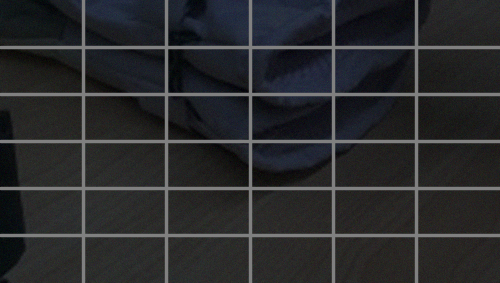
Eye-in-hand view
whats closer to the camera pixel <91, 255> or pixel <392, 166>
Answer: Going with pixel <91, 255>.
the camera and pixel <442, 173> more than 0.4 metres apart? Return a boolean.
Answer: false
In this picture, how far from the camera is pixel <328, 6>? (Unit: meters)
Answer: That's 0.187 metres.
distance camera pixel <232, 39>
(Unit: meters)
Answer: Around 0.186 metres.
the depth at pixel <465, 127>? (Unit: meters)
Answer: It's about 0.237 metres away.
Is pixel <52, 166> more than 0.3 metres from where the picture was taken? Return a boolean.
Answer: false
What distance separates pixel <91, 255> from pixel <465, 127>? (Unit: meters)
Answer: That's roughly 0.158 metres.
